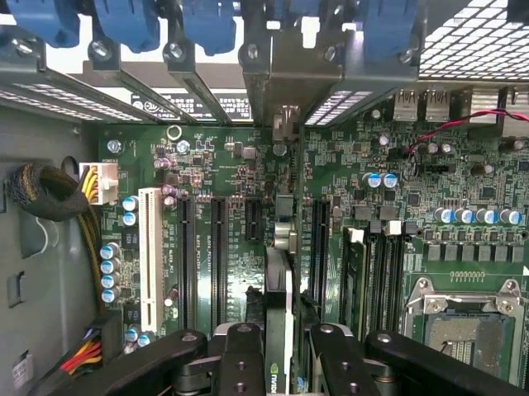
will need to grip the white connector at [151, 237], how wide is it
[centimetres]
1.3 centimetres
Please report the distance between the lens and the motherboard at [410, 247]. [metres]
0.202 metres
